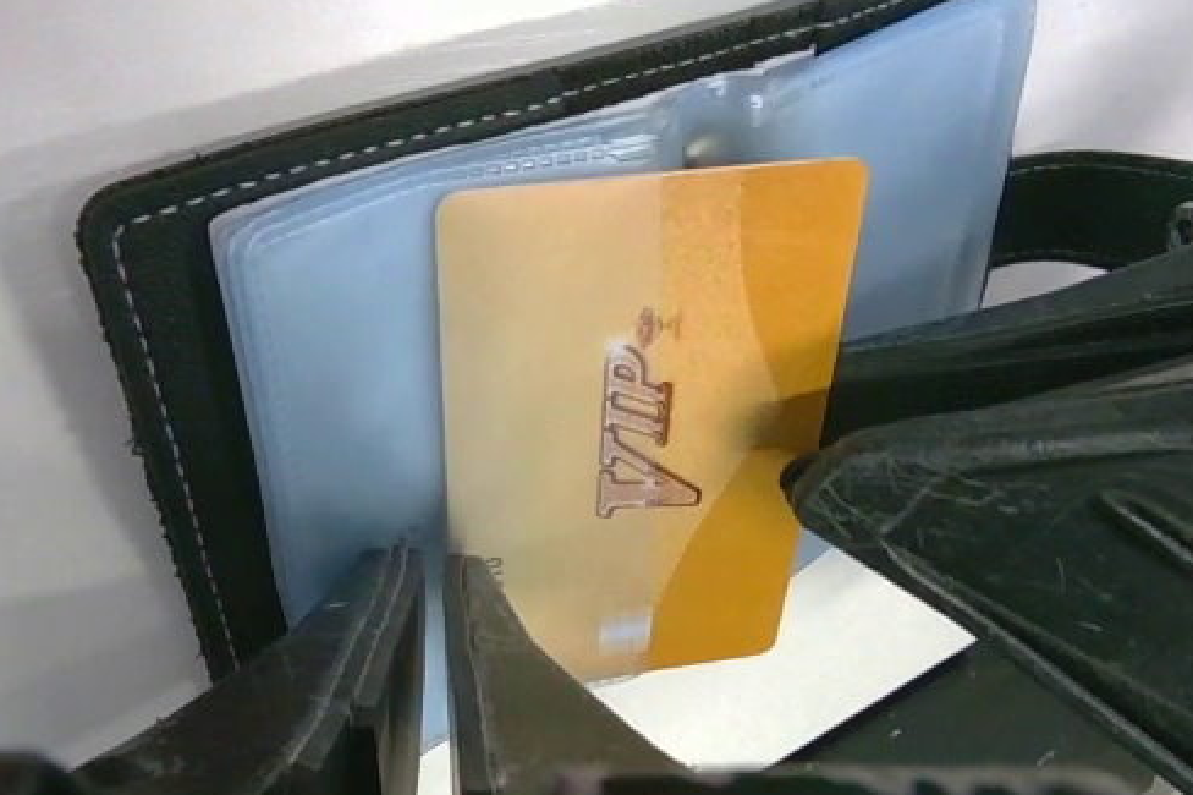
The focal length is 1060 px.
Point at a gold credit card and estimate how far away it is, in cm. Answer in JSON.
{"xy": [644, 292], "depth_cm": 13.8}
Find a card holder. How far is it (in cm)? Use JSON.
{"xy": [147, 218], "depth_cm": 11.3}
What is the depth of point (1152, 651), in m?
0.136
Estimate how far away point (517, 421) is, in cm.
14.4
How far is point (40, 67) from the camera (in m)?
0.107
